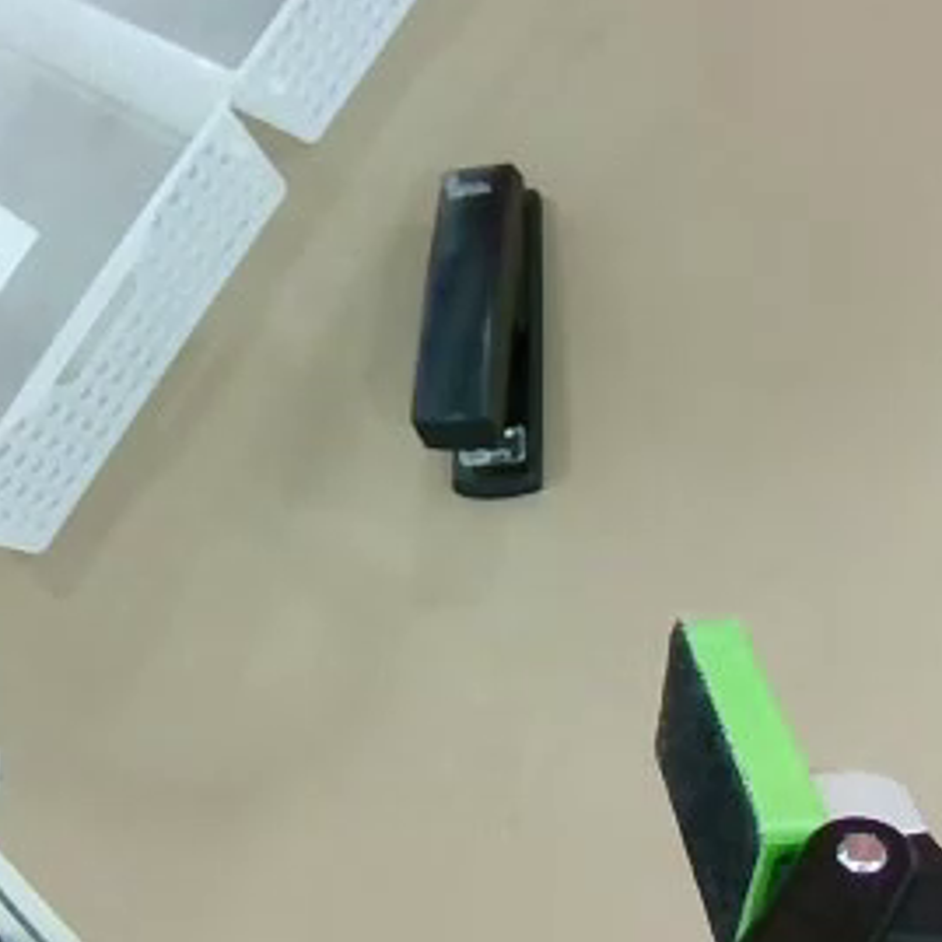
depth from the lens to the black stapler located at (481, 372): 41.2 cm
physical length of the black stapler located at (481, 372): 11.8 cm
